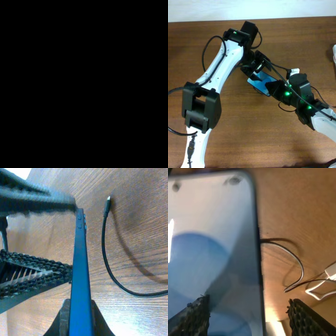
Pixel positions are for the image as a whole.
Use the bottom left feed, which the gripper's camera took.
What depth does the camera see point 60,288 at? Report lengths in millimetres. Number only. 341
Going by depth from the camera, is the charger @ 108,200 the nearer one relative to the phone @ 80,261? No
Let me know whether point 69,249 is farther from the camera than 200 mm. Yes
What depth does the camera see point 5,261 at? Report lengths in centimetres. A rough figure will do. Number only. 13
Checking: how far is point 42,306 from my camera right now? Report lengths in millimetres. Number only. 420
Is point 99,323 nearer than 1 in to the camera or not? No
